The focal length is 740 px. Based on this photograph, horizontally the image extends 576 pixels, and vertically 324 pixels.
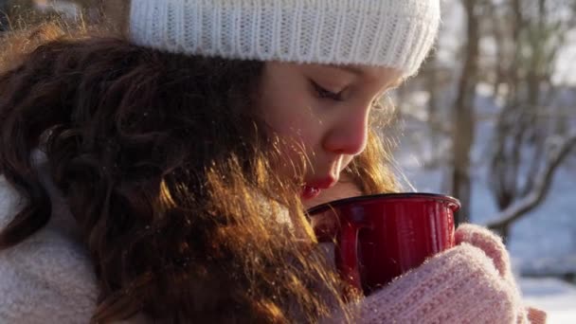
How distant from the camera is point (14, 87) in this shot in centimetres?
125

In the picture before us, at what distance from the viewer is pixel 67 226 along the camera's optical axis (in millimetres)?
1105

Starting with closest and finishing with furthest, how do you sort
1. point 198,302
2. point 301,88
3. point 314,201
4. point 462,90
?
point 198,302 < point 301,88 < point 314,201 < point 462,90

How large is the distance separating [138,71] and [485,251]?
697 millimetres

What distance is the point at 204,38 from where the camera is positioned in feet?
4.01

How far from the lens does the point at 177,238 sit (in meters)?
1.01

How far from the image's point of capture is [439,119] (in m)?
9.88

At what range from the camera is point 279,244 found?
3.51 feet

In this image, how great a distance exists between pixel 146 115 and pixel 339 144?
32 centimetres

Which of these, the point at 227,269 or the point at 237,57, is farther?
the point at 237,57

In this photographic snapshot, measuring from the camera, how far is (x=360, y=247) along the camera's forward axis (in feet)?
3.91

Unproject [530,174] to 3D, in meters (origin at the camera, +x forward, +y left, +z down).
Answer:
(11.36, -3.72, 0.20)

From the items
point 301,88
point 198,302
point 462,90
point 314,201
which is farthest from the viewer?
point 462,90

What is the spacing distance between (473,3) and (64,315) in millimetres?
9057

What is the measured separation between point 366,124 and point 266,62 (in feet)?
0.65

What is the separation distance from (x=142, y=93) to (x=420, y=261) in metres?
0.51

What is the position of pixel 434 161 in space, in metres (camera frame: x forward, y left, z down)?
(10.64, -2.11, -0.01)

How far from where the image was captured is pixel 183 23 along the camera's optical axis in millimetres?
1229

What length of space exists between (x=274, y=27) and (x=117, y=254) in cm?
45

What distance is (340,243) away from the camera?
1.15 meters

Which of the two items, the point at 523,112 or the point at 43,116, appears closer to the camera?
the point at 43,116

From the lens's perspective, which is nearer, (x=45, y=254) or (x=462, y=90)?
(x=45, y=254)

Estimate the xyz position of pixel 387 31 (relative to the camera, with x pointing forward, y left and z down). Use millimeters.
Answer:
(1238, -167, -218)
